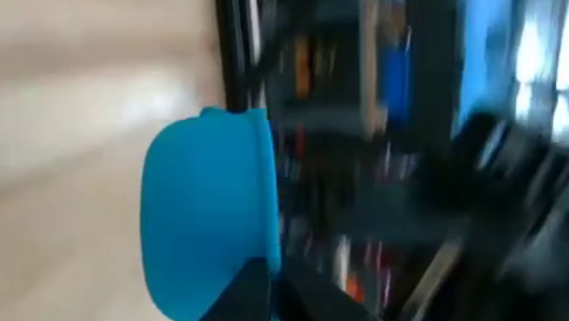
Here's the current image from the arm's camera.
distance from camera to point [221, 196]: 11 centimeters
point [176, 169] depth value: 11 centimeters
range to point [247, 163]: 11 centimeters
point [221, 196] → point [247, 163] length: 1 centimeter
point [42, 72] vs point [136, 106] closest: point [42, 72]
point [76, 93] depth (from camera): 26 centimeters
